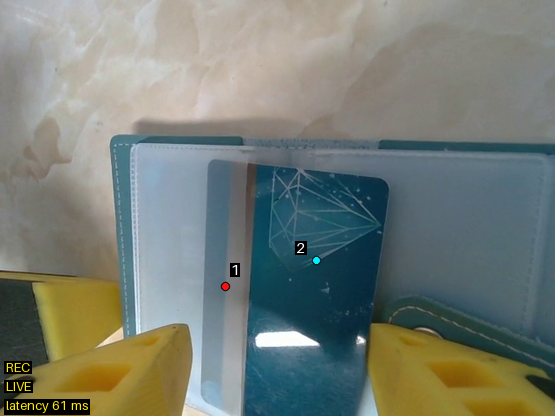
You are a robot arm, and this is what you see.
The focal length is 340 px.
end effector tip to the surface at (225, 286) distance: 2.7 centimeters
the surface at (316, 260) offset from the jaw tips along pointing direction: 0.8 centimeters
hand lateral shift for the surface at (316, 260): 1.0 centimeters right
